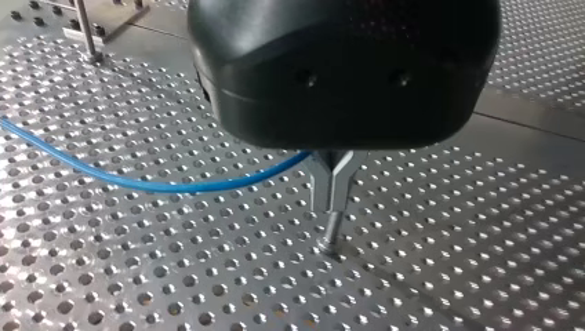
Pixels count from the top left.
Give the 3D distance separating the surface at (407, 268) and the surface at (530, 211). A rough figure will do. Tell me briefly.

I'd say 13cm.

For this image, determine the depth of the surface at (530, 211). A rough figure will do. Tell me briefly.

Maybe 35cm.

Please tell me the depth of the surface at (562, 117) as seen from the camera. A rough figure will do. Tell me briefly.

Depth: 46cm.

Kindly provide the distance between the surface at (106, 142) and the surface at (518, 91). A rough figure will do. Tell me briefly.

Roughly 44cm in a straight line.

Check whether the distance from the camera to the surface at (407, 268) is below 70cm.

Yes

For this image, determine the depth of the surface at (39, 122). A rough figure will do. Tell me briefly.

36cm, roughly.

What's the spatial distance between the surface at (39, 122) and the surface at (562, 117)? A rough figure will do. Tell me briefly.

About 52cm apart.

